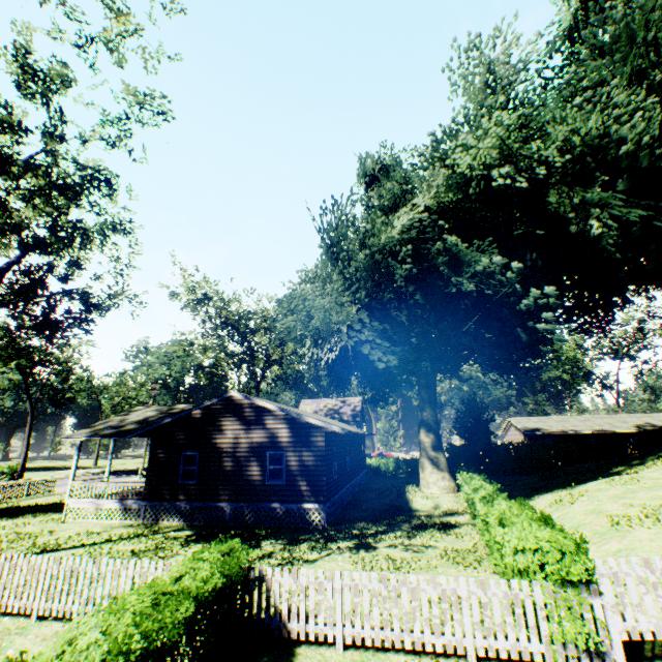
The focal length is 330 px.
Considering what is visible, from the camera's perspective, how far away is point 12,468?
39.8 metres

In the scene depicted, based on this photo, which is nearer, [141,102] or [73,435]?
[141,102]

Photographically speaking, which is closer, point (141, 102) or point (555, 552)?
point (555, 552)

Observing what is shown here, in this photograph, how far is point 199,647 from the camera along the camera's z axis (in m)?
5.52

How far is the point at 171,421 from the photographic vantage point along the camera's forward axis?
19.1 m

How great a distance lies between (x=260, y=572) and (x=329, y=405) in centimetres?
5311

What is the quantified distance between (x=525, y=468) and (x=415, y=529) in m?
27.7

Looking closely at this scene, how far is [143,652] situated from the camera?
168 inches

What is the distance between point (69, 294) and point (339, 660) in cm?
2133

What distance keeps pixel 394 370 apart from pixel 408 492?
9699mm

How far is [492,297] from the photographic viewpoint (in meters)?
16.1

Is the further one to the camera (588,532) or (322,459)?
(322,459)

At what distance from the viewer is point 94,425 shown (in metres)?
21.4

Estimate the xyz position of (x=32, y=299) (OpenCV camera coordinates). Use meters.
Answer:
(-14.07, -1.49, 15.60)

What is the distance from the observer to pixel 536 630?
6.15m

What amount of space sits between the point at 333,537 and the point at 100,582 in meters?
8.93

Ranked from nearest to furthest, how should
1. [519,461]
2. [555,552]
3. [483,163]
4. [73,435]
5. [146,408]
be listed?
[555,552] → [483,163] → [73,435] → [146,408] → [519,461]

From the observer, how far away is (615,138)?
18188 millimetres

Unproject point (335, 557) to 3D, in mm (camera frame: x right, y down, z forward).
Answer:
(169, 8204, 12016)

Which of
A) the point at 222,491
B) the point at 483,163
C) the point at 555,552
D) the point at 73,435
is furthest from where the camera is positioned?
the point at 73,435

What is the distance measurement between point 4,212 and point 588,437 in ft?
198

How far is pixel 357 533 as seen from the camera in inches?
590

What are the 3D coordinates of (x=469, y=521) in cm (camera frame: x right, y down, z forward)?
(692, 957, 1659)
